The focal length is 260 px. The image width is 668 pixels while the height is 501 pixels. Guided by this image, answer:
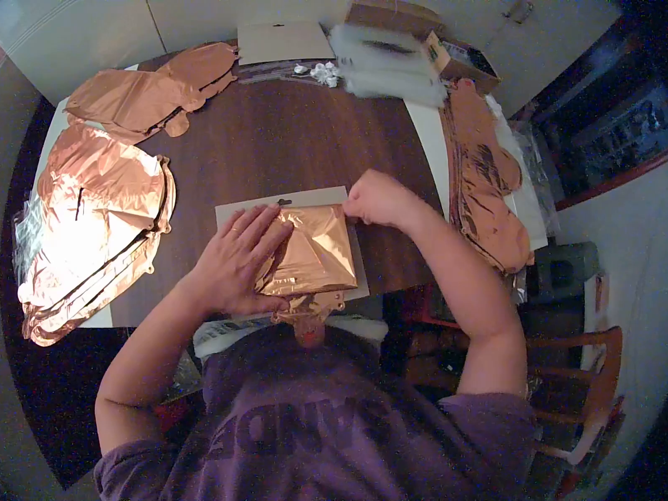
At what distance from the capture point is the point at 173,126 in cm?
33.7

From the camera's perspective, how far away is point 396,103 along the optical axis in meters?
0.43

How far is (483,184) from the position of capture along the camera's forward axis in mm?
440

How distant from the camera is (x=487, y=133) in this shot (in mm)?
470

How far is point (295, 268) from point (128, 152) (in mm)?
353

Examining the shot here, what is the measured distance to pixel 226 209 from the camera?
1.081 feet

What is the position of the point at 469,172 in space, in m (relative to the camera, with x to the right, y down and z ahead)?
(0.271, -0.149, 0.437)

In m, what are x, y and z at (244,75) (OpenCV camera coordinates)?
(-0.160, -0.330, 0.378)

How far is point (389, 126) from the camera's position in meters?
0.42

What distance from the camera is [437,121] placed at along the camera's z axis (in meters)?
0.44

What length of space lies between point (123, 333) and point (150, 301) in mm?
76

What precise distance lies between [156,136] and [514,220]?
0.72 metres

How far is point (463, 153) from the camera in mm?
440

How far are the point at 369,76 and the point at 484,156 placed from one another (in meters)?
0.29

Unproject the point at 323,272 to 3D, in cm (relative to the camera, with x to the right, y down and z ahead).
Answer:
(-1.4, 2.9, 32.9)

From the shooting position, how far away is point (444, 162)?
426 millimetres
